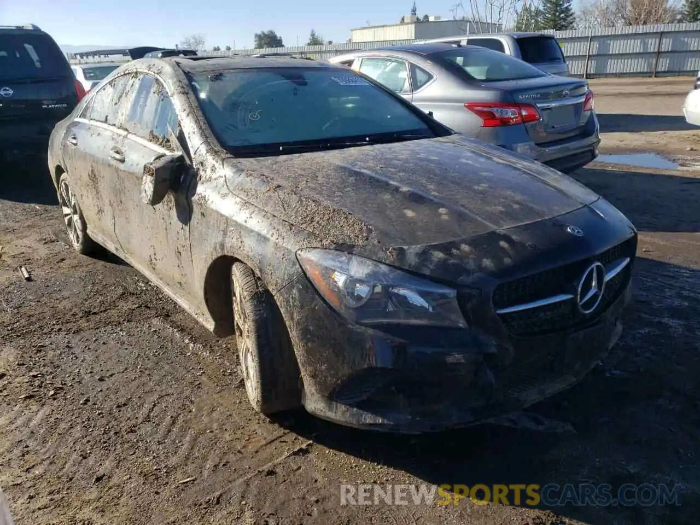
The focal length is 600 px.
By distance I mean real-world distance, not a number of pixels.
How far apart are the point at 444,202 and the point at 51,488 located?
6.61 ft

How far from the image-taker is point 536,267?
2295 millimetres

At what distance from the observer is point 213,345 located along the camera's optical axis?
3.58 m

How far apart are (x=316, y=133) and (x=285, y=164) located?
1.78 feet

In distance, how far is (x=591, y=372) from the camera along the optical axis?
3104 millimetres

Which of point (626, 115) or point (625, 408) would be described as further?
point (626, 115)

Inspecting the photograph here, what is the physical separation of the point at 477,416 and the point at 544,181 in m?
1.31

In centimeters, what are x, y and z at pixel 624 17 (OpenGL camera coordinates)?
(2409, 2149, -5291)

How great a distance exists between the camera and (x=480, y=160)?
10.5ft

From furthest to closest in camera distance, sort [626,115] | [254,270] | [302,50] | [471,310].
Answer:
1. [302,50]
2. [626,115]
3. [254,270]
4. [471,310]

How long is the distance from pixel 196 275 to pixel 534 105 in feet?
12.9

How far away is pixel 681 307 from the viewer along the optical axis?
3.86 m

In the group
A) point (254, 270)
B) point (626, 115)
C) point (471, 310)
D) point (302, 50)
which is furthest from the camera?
point (302, 50)

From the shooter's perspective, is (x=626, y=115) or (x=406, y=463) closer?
(x=406, y=463)

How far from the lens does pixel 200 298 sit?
312 cm

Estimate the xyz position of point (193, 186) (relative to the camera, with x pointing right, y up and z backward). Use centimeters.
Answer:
(-79, 38, -304)

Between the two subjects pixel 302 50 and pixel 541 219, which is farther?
pixel 302 50

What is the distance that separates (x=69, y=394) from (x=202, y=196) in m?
1.25

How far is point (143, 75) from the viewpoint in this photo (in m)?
3.93

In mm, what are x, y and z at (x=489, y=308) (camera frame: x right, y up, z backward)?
(510, -169, -2209)

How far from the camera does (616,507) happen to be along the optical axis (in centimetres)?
227

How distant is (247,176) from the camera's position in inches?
111

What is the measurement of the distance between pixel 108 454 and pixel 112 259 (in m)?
2.78
